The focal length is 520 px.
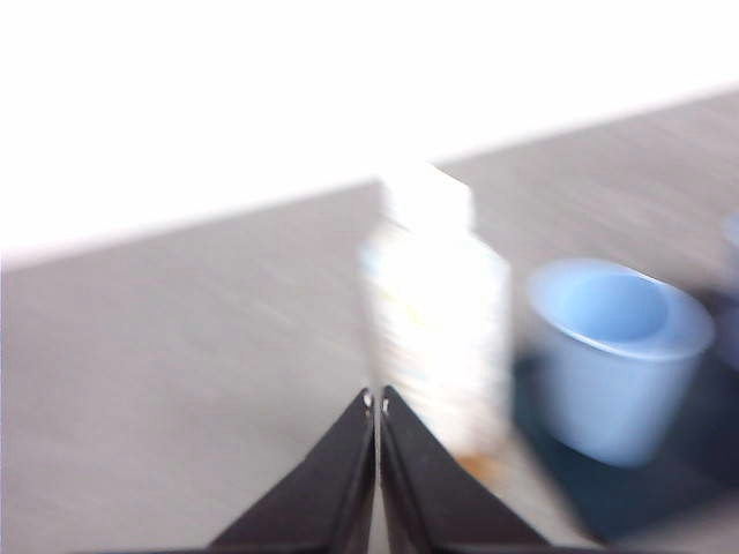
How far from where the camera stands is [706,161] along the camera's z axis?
0.68 m

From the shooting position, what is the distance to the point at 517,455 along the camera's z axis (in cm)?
36.4

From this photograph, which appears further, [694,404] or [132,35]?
[132,35]

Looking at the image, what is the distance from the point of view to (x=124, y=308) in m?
0.55

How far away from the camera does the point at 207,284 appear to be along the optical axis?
1.878 ft

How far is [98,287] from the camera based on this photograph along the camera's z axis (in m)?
0.59

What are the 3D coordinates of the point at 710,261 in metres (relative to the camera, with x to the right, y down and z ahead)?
(0.326, -0.016, 0.517)

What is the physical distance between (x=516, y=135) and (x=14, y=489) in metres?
0.70

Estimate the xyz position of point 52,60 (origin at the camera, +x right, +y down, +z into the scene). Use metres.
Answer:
(-0.341, -0.228, 0.549)

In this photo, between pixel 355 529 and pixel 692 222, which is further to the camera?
pixel 692 222

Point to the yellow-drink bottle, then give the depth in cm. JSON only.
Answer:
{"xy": [433, 313], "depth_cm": 23.9}

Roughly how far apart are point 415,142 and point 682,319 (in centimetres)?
48.3

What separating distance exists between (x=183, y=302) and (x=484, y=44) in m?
0.48

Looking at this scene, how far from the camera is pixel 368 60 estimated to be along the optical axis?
25.12 inches

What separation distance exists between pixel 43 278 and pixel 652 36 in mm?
850

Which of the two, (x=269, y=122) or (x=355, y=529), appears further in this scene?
(x=269, y=122)

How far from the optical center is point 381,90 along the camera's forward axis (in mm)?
665

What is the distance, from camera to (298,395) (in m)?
0.43

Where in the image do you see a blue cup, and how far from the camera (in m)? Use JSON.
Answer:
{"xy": [618, 352], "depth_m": 0.287}
